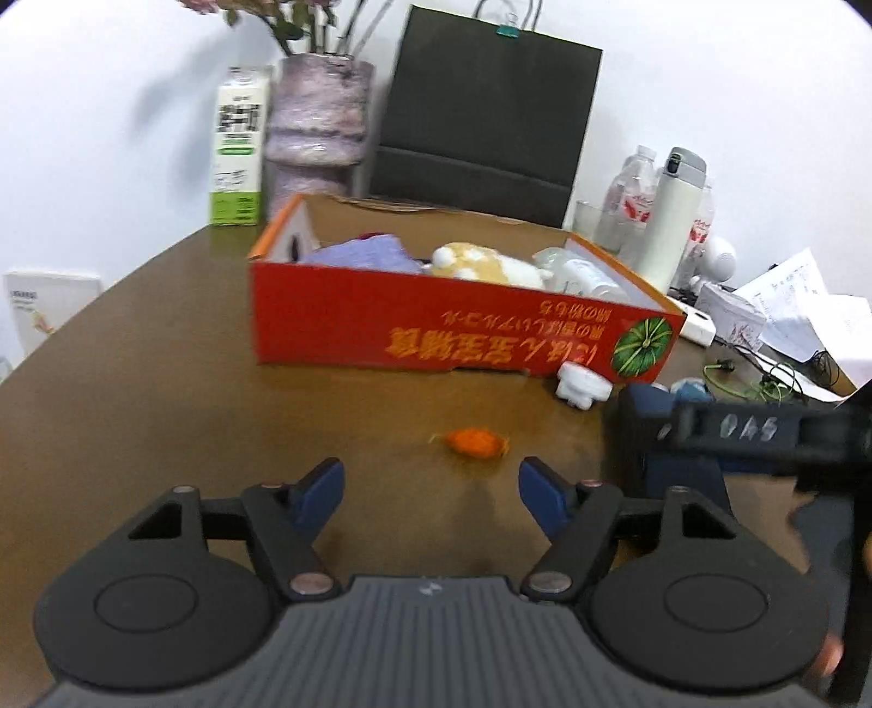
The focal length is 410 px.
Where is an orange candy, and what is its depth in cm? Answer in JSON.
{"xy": [479, 443], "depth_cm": 21.1}
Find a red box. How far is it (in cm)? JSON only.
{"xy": [313, 313], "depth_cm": 23.2}
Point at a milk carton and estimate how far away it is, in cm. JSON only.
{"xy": [243, 97], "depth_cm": 40.6}
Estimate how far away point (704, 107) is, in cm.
47.2
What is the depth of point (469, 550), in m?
0.166
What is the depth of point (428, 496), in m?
0.189
